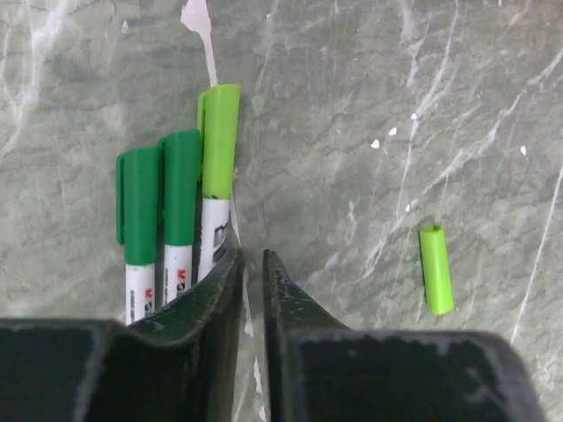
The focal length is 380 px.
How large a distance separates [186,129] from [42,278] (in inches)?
2.92

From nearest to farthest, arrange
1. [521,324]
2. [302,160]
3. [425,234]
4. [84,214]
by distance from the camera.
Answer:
[84,214] < [302,160] < [425,234] < [521,324]

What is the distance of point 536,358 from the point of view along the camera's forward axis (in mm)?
232

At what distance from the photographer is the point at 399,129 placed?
6.94 inches

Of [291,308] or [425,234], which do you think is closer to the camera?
[291,308]

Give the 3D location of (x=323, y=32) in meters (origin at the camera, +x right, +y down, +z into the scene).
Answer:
(0.017, -0.073, 0.157)

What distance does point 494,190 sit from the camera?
0.663 feet

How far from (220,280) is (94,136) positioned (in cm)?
7.2

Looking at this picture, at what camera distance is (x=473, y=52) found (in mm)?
186

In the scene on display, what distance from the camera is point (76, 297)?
0.444 feet

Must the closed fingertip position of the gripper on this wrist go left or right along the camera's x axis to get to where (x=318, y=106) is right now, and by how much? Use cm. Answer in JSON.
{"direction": "right", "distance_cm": 2.7}

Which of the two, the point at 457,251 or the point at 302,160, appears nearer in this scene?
the point at 302,160

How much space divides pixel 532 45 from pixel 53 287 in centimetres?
24.9

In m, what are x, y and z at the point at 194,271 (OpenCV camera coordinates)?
(-0.034, 0.023, 0.146)

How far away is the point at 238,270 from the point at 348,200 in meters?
0.071

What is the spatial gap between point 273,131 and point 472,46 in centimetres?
11.1

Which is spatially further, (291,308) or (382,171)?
(382,171)

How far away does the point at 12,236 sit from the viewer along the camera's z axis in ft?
0.412

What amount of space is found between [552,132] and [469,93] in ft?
0.208

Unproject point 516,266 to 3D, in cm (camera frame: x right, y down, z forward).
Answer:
(13.2, 3.1, 21.6)

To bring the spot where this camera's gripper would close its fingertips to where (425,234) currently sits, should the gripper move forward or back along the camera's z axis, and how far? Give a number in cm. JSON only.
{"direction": "forward", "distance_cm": 3.3}

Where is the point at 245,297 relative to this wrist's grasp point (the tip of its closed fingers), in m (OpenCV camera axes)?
(-0.004, 0.018, 0.010)

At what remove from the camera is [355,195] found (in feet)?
0.565

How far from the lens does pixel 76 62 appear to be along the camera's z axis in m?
0.126

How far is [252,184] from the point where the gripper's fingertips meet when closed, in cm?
3.0

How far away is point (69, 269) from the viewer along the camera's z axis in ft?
0.438

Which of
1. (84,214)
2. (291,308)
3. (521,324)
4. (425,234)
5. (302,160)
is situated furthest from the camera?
(521,324)
